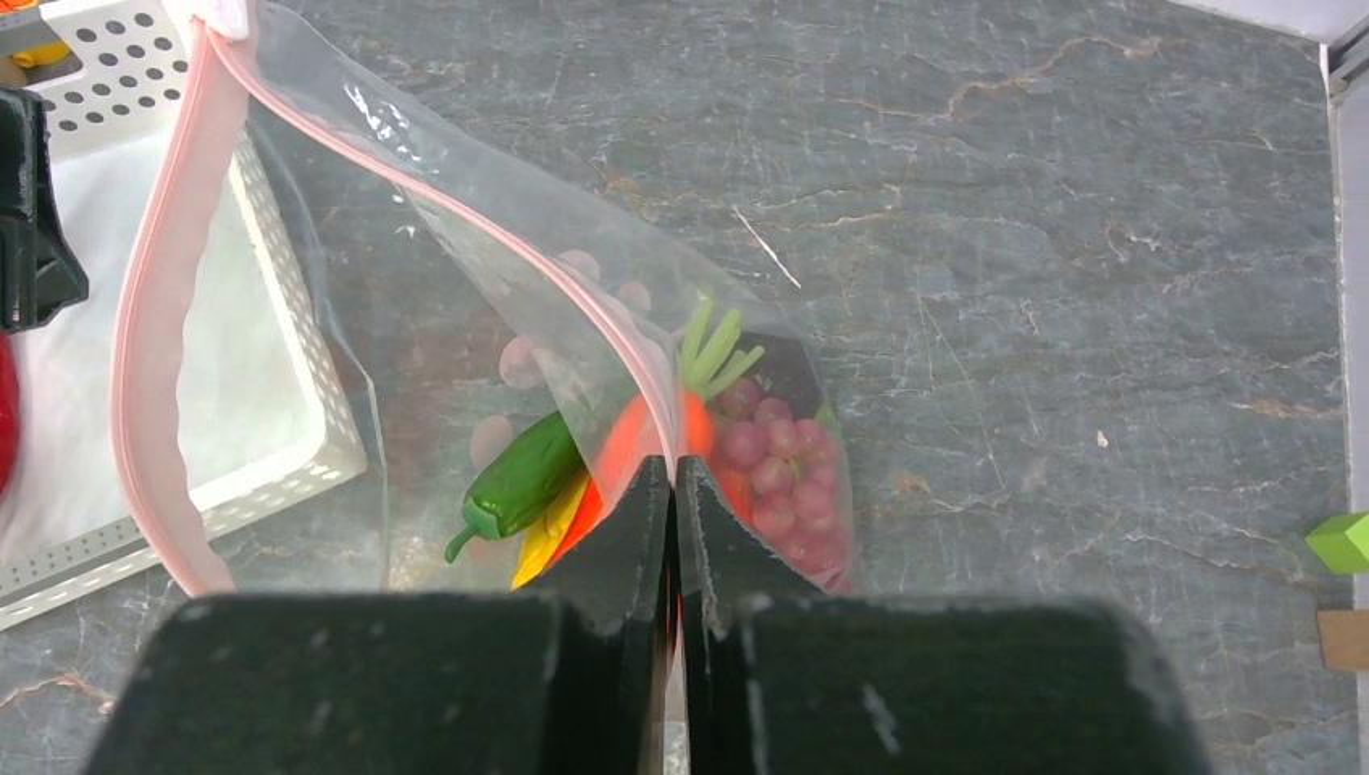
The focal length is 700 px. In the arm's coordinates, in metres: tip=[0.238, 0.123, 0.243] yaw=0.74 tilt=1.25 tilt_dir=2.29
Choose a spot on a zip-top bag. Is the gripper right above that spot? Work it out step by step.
Zip-top bag: pixel (436, 372)
Where the gripper would land: (653, 577)
Offset right in the picture: about -0.125 m
Offset up in the picture: about 0.113 m
Picture right, in the arm's axes = (cos(yaw), sin(yaw)) = (cos(0.74), sin(0.74)) = (0.738, 0.674)
Picture up, in the arm's axes = (-sin(yaw), cos(yaw)) = (-0.674, 0.738)
Move = offset right * picture right + offset up * picture up = -0.125 * (0.738, 0.674) + 0.113 * (-0.674, 0.738) = (-0.168, -0.001) m
New position = tip + move = (0.238, 0.123) + (-0.168, -0.001) = (0.070, 0.122) m
Length of the move = sqrt((-0.168)^2 + (-0.001)^2) = 0.168 m
Lined up (within 0.02 m)? 0.168 >= 0.02, so no
